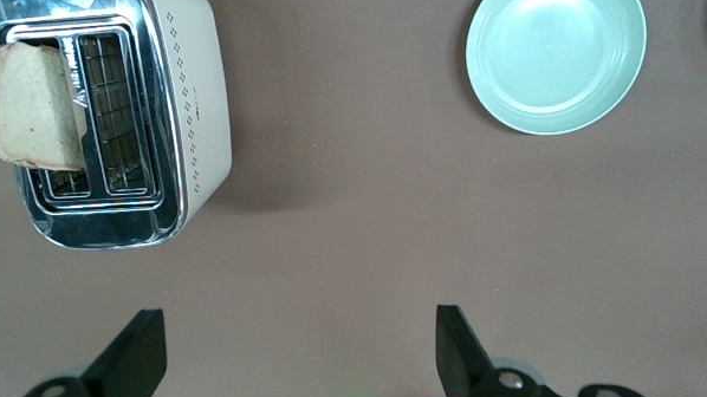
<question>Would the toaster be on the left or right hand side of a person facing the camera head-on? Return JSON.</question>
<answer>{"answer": "right"}</answer>
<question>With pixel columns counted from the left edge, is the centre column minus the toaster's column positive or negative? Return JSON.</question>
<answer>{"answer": "positive"}</answer>
